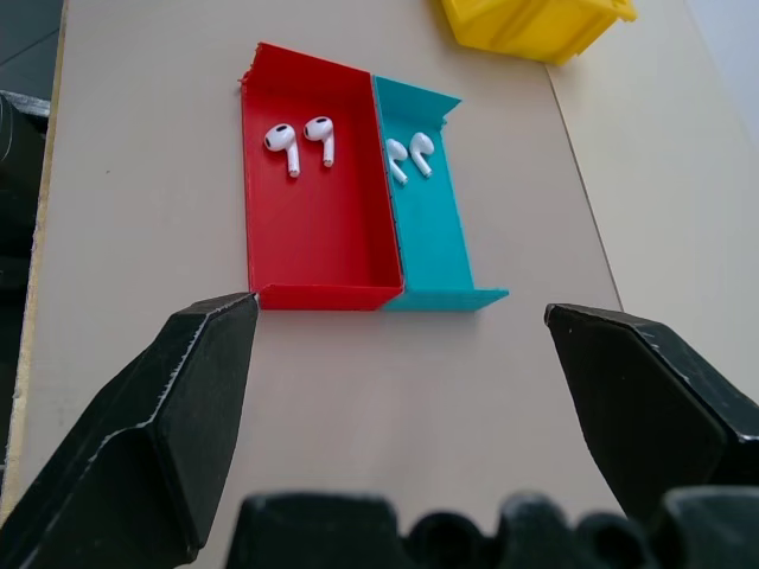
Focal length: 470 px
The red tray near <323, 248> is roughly 7.9 cm across.
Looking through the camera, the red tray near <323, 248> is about 26.3 cm away.
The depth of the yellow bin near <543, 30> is 40.2 cm.
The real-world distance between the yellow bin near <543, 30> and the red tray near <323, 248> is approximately 30.1 cm.
